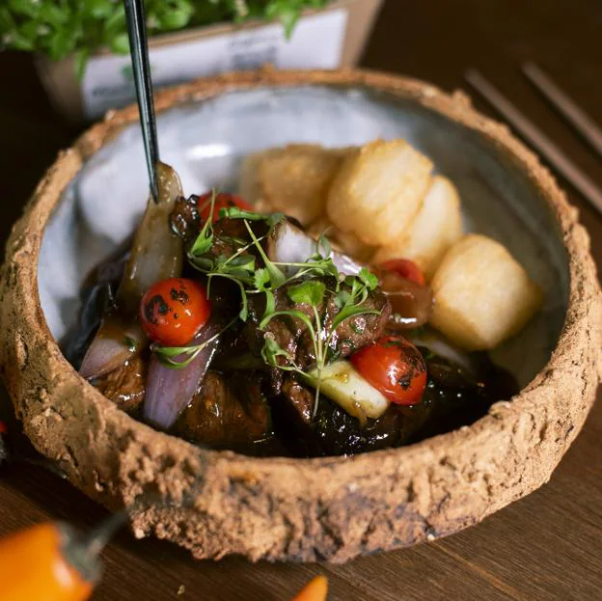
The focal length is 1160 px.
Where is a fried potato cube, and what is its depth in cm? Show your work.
Position in the image: (481, 294)
Edge pixels: (474, 234), (489, 348)
Span in pixels = sqrt((489 - 474)^2 + (348 - 234)^2) = 115 px
True span: about 4.3 cm
Depth = focal length * true span / span in pixels = 1160 * 4.3 / 115 = 43.4 cm
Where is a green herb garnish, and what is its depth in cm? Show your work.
Position in the image: (184, 350)
Edge pixels: (160, 361), (235, 321)
Span in pixels = sqrt((235 - 160)^2 + (361 - 321)^2) = 85 px
True span: about 2.8 cm
Depth = focal length * true span / span in pixels = 1160 * 2.8 / 85 = 38.2 cm
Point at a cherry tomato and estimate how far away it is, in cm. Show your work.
Position in the image: (393, 368)
Edge pixels: (365, 346), (423, 392)
Span in pixels = sqrt((423 - 365)^2 + (392 - 346)^2) = 74 px
True span: about 2.4 cm
Depth = focal length * true span / span in pixels = 1160 * 2.4 / 74 = 37.6 cm
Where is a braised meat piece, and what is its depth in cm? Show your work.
Position in the image: (304, 336)
Edge pixels: (246, 328), (385, 322)
Span in pixels = sqrt((385 - 246)^2 + (328 - 322)^2) = 139 px
True span: about 4.6 cm
Depth = focal length * true span / span in pixels = 1160 * 4.6 / 139 = 38.4 cm
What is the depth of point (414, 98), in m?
0.478
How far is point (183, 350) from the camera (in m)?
0.381
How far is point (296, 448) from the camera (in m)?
0.392
